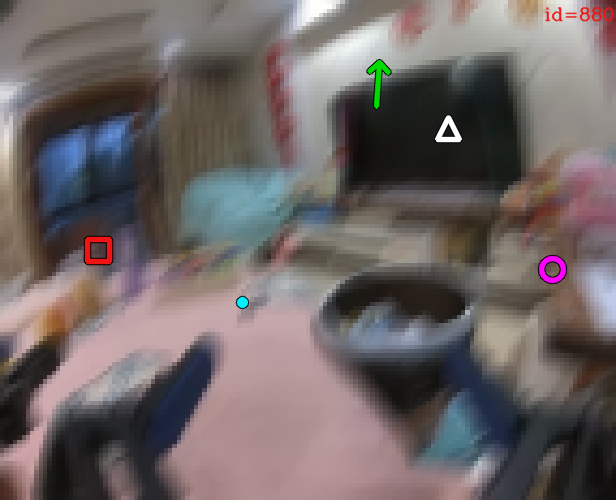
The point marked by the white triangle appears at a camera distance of 1.16 metres.
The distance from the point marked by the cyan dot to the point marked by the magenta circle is 0.60 metres.
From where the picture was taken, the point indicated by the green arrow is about 1.51 metres away.
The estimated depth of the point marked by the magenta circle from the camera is 0.39 metres.
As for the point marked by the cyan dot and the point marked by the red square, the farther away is the point marked by the red square.
